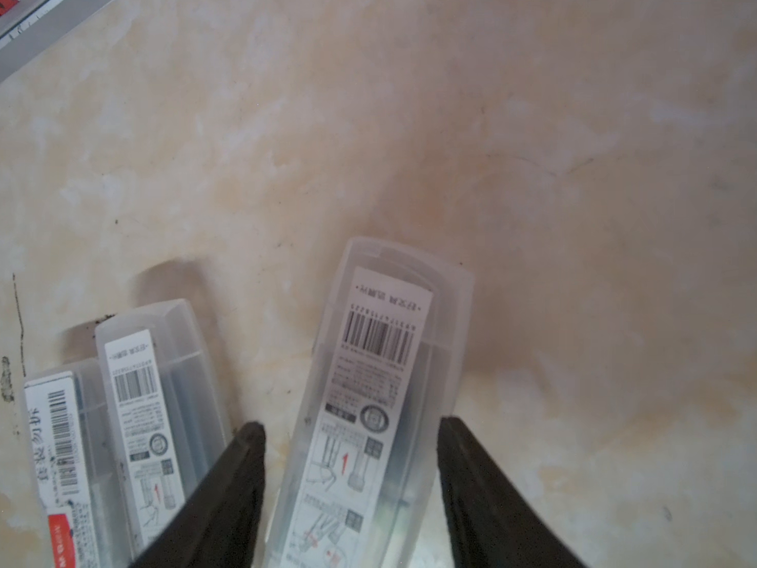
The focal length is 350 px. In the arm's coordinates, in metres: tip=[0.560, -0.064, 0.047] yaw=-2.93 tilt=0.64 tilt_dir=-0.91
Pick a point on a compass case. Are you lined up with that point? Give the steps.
Compass case: pixel (389, 325)
Spot straight below the gripper: (355, 443)
Gap right in the image ~ 0.009 m
Gap up in the image ~ 0.032 m
Image right, in the arm's axes = (cos(yaw), sin(yaw)) = (cos(-2.93), sin(-2.93)) = (-0.978, -0.210)
Image up, in the arm's axes = (-sin(yaw), cos(yaw)) = (0.210, -0.978)
Move = gap right * image right + gap up * image up = 0.009 * (-0.978, -0.210) + 0.032 * (0.210, -0.978) = (-0.002, -0.033) m
Goal = tip + move = (0.560, -0.064) + (-0.002, -0.033) = (0.558, -0.097) m
Distance to move = sqrt((-0.002)**2 + (-0.033)**2) = 0.033 m
Lined up (within 0.02 m)? 0.033 >= 0.02, so no
